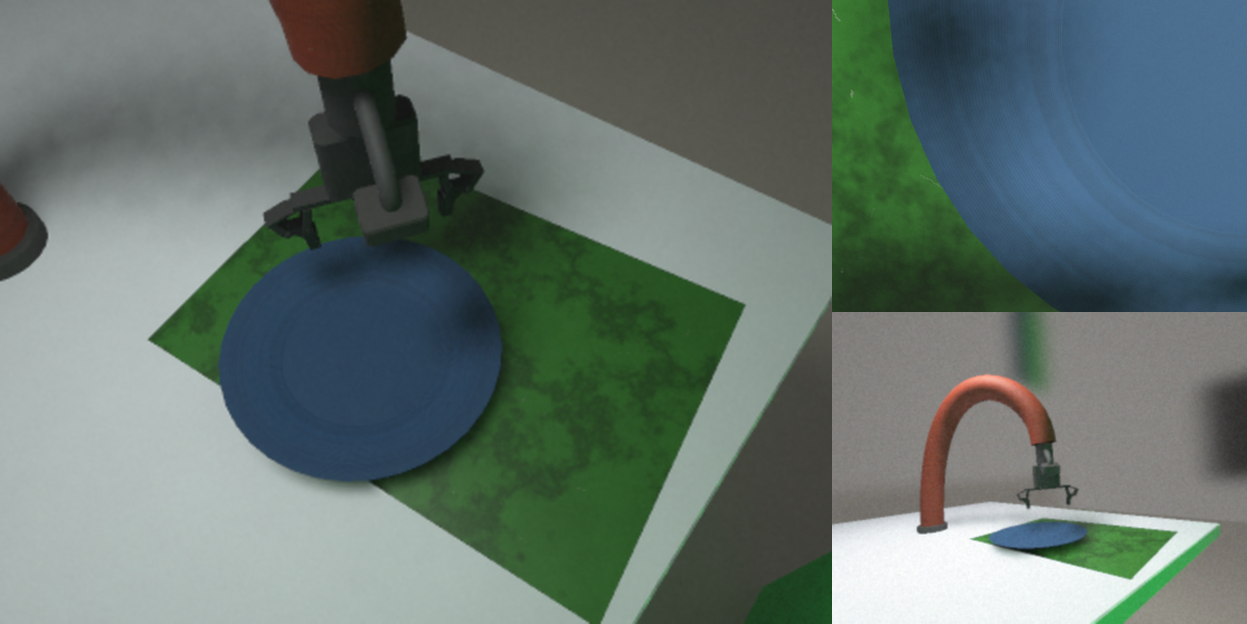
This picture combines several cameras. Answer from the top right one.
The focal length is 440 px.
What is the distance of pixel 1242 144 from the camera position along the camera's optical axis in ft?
0.47

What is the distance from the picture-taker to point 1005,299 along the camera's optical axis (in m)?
0.18

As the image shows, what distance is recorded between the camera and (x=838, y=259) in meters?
0.20

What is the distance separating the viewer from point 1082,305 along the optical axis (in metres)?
0.16

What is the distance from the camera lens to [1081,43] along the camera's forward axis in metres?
0.15

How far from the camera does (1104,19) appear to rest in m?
0.14

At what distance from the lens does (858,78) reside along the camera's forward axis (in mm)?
173

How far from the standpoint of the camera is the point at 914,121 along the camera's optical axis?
15.3 cm

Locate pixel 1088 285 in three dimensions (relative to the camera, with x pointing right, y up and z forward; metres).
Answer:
(0.018, -0.047, 0.157)

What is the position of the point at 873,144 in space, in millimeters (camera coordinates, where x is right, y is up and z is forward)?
(-59, 3, 179)

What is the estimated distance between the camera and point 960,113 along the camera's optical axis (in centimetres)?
15.2
